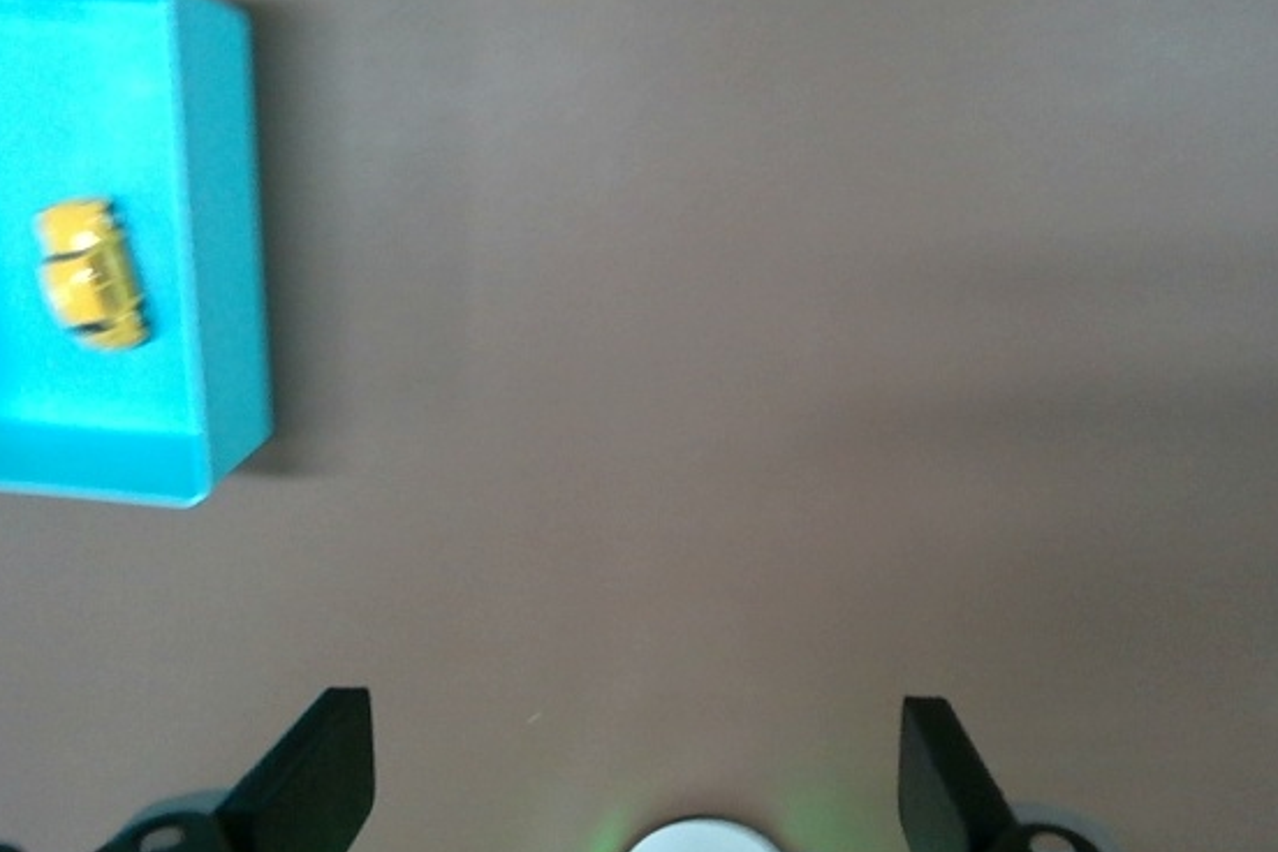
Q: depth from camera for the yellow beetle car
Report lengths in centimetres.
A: It's about 60.1 centimeters away.
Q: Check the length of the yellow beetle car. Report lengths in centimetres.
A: About 10.3 centimeters, I think.
